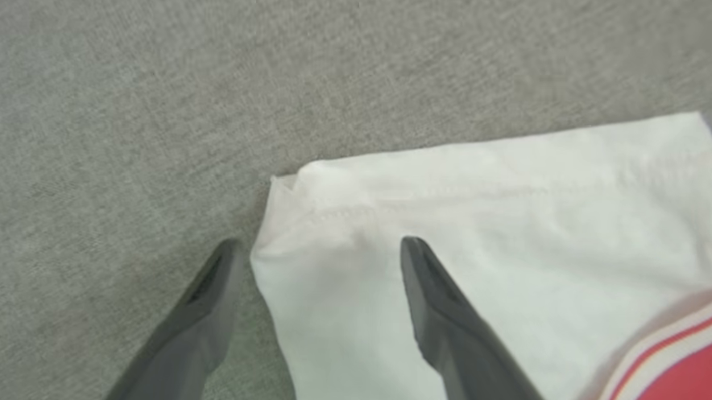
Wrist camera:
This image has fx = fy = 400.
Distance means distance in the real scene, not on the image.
The distance separating the spot at pixel (x=499, y=200) and the spot at pixel (x=341, y=385) is roughly 7.1 cm.
From the lens, the spot at pixel (x=499, y=200) is about 11.6 cm away.
Relative to the camera, the spot at pixel (x=305, y=121) sits at a depth of 10.7 cm.
Seen from the camera, the spot at pixel (x=484, y=114) lies at a depth of 11.4 cm.
From the viewpoint of this photo, the spot at pixel (x=109, y=1) is 9.9 cm away.
The camera sees the spot at pixel (x=341, y=385) at a depth of 11.5 cm.
Seen from the camera, the spot at pixel (x=368, y=267) lies at a depth of 11.3 cm.
Measured point to point, the spot at pixel (x=368, y=267) and the spot at pixel (x=305, y=121) are 4.5 cm apart.
